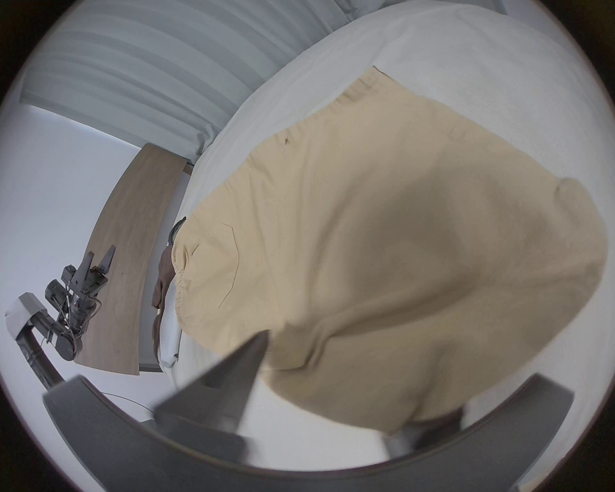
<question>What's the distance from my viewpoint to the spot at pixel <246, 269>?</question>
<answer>0.18 metres</answer>
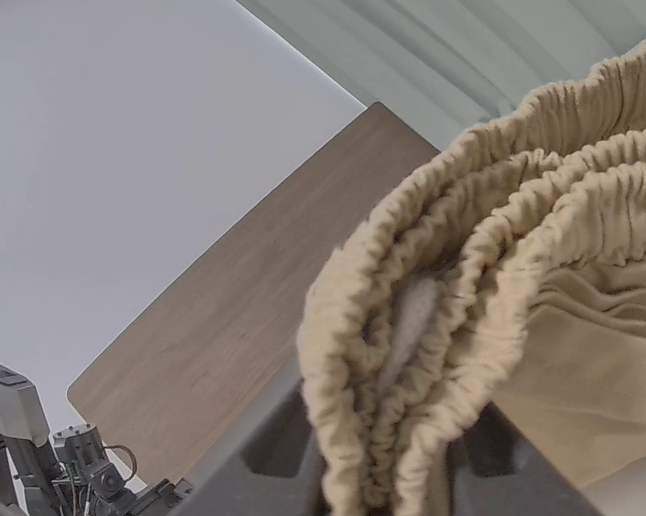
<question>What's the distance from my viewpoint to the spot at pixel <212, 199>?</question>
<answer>1.14 metres</answer>
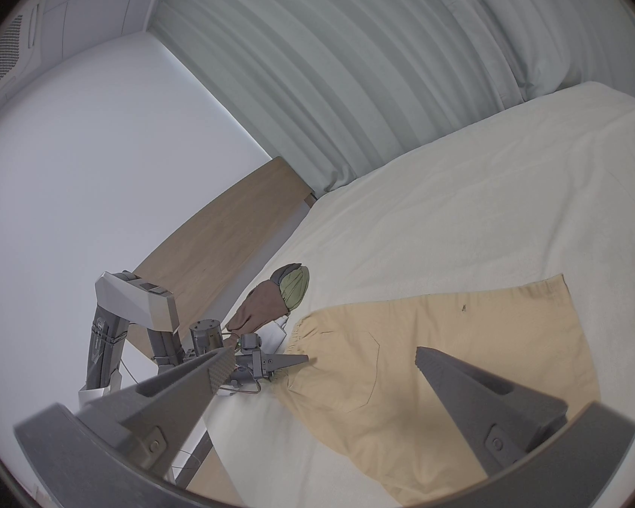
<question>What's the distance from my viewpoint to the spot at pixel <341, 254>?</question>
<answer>0.61 metres</answer>
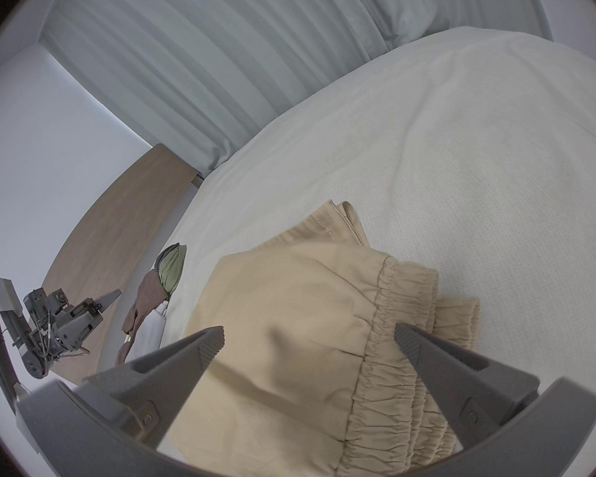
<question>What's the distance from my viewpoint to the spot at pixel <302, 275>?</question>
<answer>0.13 metres</answer>
